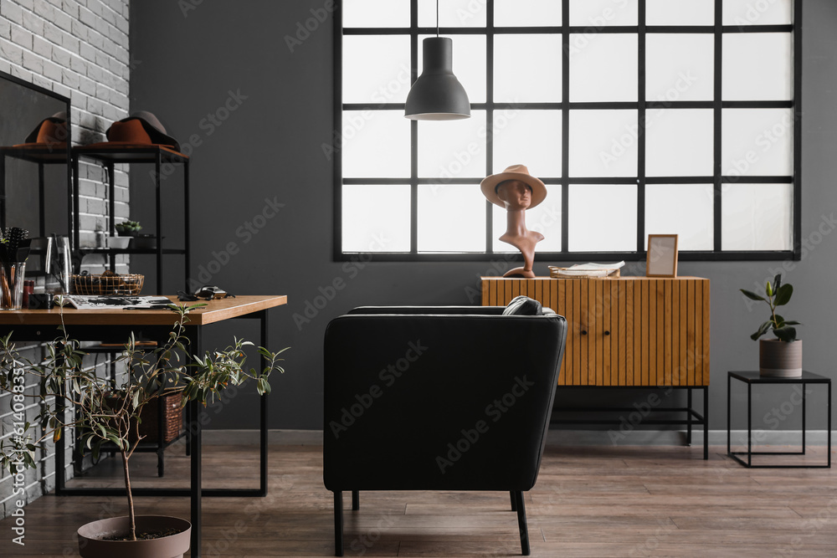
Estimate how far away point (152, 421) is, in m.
3.674
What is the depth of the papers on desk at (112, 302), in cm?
265.8
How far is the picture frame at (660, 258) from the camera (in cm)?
427.0
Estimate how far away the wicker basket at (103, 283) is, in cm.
312.9
